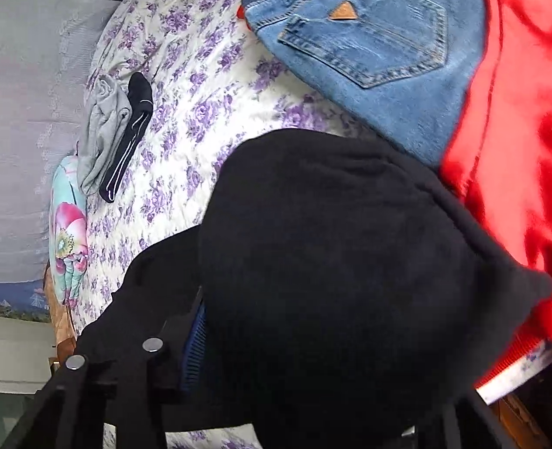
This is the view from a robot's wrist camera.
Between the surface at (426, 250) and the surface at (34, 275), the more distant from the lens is the surface at (34, 275).
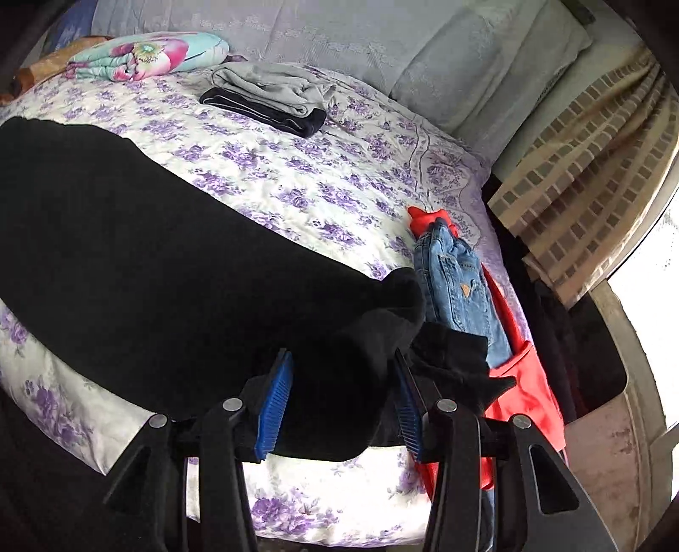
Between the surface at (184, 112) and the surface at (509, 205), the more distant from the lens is the surface at (509, 205).
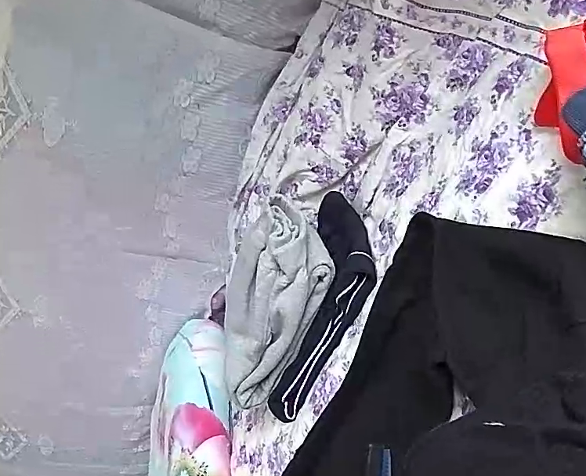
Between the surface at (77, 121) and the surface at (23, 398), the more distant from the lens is the surface at (23, 398).
